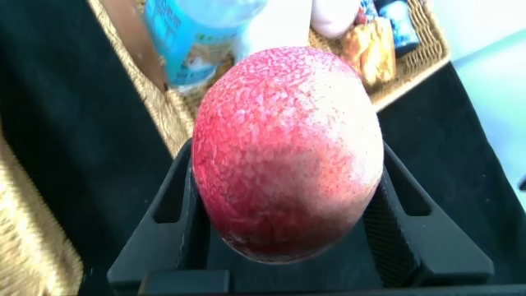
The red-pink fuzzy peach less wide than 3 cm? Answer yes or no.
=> No
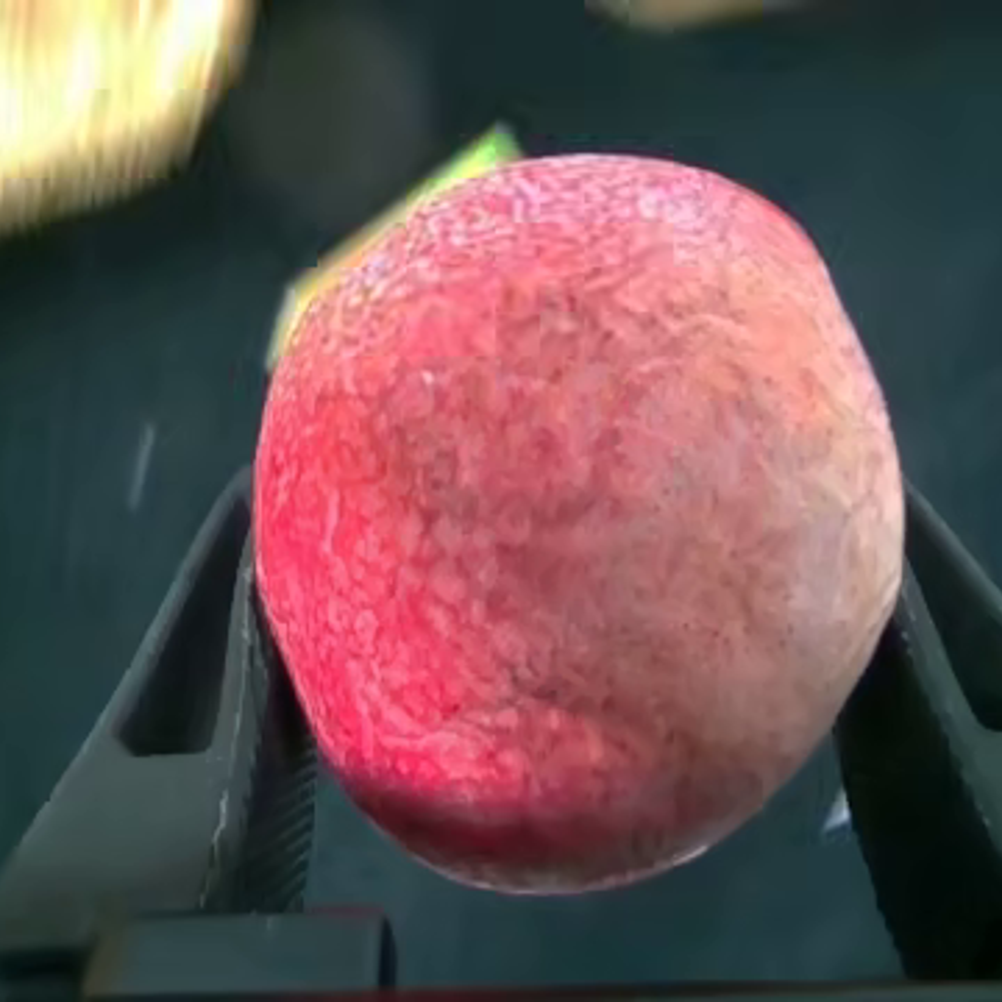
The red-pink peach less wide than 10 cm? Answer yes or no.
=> Yes
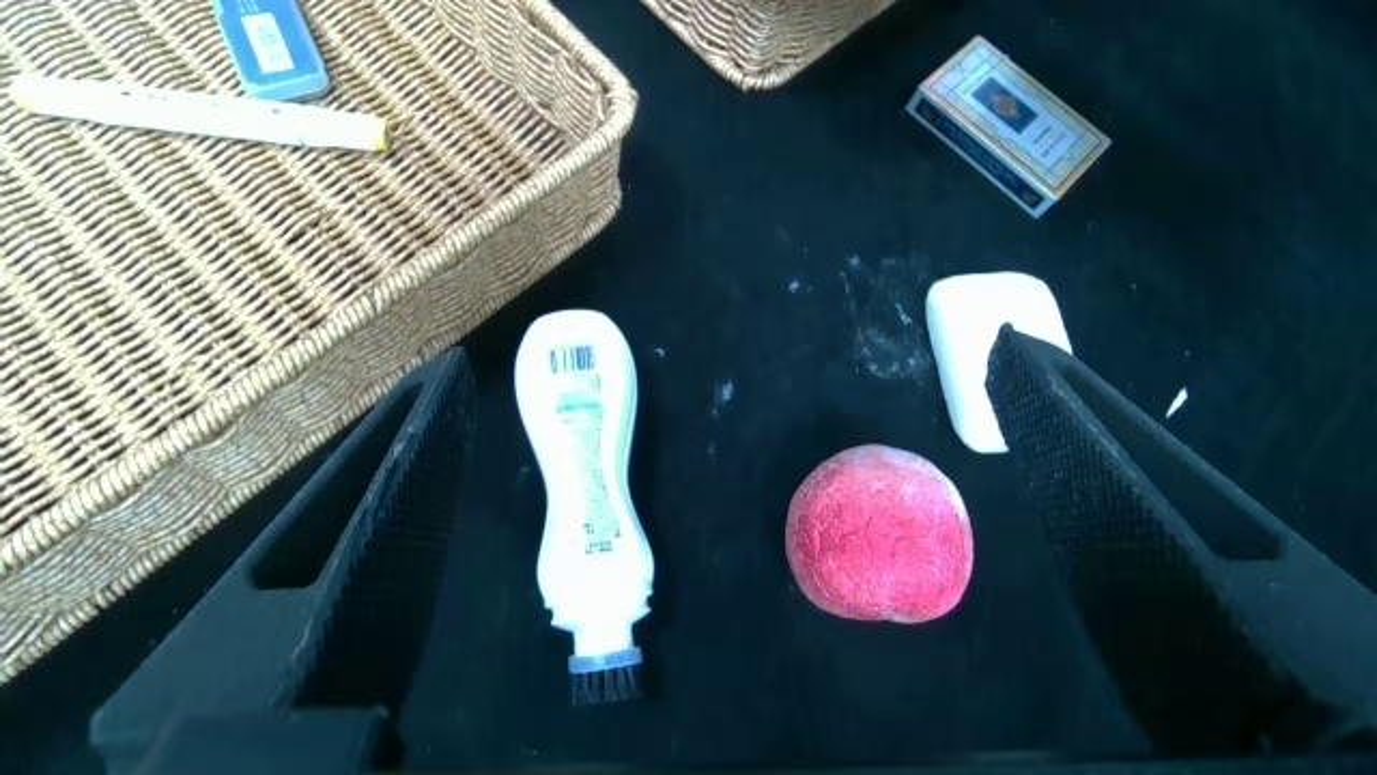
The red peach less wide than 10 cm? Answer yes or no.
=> Yes
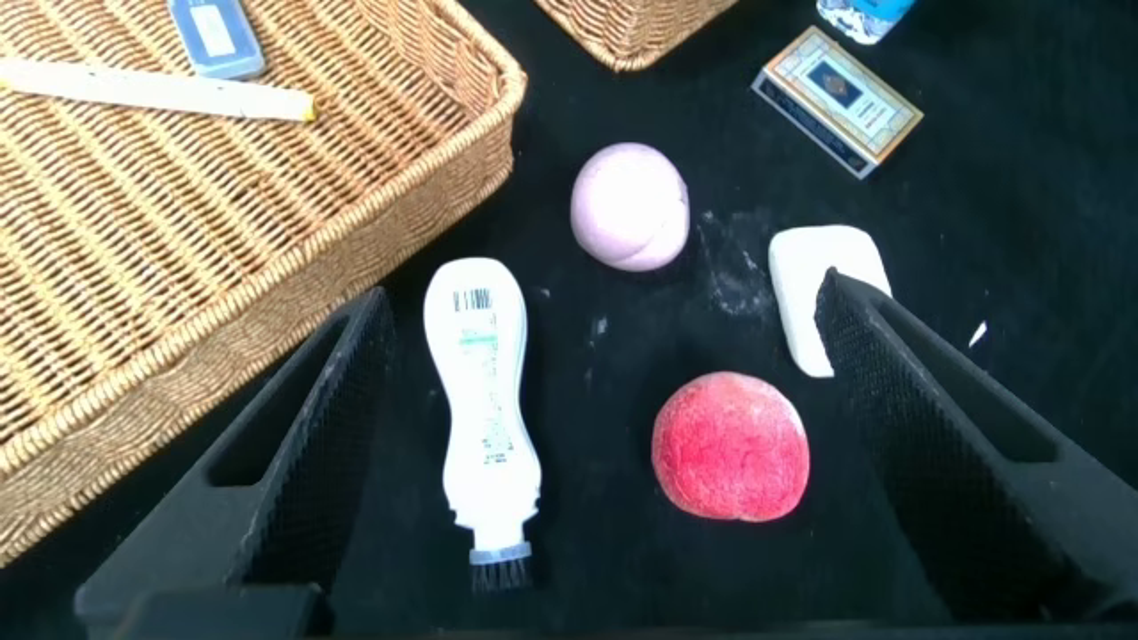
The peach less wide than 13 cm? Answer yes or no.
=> Yes
